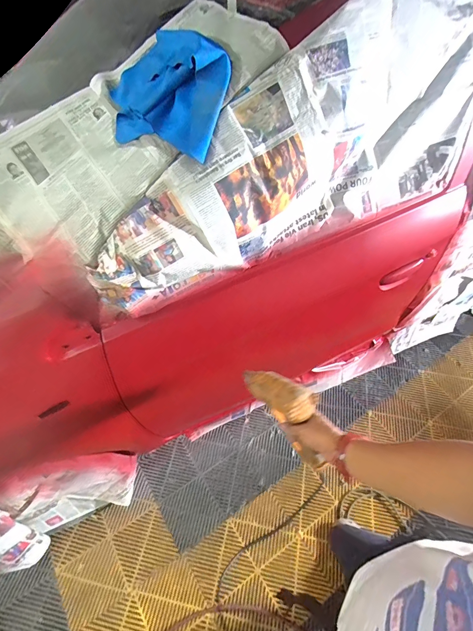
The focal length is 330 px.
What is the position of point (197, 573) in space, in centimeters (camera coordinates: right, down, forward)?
(-14.1, 93.2, 119.1)

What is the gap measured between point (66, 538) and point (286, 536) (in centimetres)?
83.1

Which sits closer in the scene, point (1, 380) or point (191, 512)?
point (1, 380)

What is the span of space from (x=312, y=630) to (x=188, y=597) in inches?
16.67

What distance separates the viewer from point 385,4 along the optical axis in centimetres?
63.3

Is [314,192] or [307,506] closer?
[314,192]

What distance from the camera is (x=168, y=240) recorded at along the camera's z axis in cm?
61.7

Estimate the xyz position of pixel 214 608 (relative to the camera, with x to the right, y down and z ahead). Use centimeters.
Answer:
(-7.6, 99.9, 112.2)

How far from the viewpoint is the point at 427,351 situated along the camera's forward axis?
174.0cm

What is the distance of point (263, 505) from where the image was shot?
4.365 ft

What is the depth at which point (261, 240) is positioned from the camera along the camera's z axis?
2.375 feet

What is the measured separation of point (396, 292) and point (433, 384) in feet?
2.324

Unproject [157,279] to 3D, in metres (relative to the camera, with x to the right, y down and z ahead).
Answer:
(-0.153, -0.069, 0.634)

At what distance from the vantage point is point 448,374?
1656mm

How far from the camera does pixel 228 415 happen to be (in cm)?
136.3

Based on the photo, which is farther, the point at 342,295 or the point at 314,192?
the point at 342,295

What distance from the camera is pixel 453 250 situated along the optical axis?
106.8cm

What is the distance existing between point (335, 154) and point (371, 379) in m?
1.268

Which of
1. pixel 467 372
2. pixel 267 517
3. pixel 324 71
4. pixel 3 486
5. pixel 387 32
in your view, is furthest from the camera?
pixel 467 372

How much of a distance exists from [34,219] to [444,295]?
140.0 centimetres

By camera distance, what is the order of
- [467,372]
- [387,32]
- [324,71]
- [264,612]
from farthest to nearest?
[467,372]
[264,612]
[387,32]
[324,71]

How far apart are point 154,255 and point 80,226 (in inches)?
5.77

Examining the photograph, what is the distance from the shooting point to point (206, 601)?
113.4 centimetres
